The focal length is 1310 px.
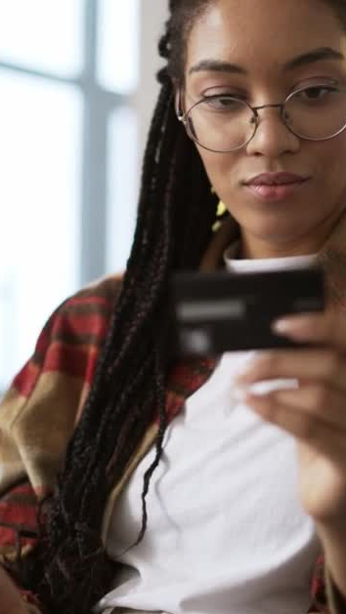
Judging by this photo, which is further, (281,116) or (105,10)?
(105,10)

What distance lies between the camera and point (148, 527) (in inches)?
46.0

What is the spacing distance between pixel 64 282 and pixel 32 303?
18 centimetres

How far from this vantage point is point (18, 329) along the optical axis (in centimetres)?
441

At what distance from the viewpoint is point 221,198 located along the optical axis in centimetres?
122

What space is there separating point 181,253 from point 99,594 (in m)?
0.36

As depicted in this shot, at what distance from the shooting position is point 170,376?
4.10 ft

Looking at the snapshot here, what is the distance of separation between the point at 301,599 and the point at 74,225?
143 inches

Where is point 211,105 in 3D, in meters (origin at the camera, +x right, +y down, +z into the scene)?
(0.04, -0.18, 1.18)

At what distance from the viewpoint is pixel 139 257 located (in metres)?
1.36

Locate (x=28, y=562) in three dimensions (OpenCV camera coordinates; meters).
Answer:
(-0.13, 0.23, 1.22)

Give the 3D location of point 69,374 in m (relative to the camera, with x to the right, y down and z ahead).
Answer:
(-0.10, 0.07, 1.32)

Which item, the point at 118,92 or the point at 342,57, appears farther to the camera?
the point at 118,92

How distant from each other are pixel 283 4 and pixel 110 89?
144 inches

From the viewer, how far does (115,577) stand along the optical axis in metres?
1.20

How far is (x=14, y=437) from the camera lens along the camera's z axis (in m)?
1.28

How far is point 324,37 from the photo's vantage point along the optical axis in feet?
3.76

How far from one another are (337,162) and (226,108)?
110 mm

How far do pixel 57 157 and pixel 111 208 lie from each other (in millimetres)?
285

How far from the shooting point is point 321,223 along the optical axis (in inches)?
47.6

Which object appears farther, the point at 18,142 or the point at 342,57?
the point at 18,142
